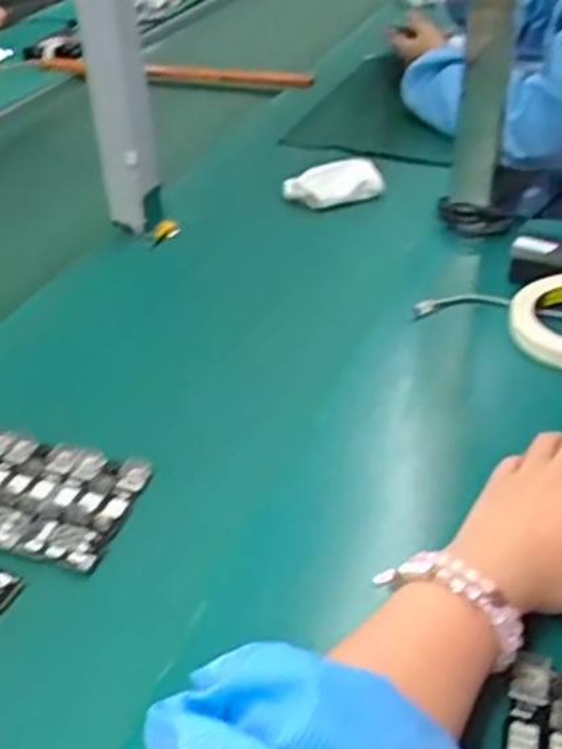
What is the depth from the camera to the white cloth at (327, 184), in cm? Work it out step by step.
Edges: (282, 197), (381, 174)
Physical span parallel to the image plane: about 11.3 cm
Span in pixels = sqrt((381 - 282)^2 + (197 - 174)^2) = 102 px
Focal length: about 820 px
Depth = focal length * physical span / span in pixels = 820 * 11.3 / 102 = 90.8 cm
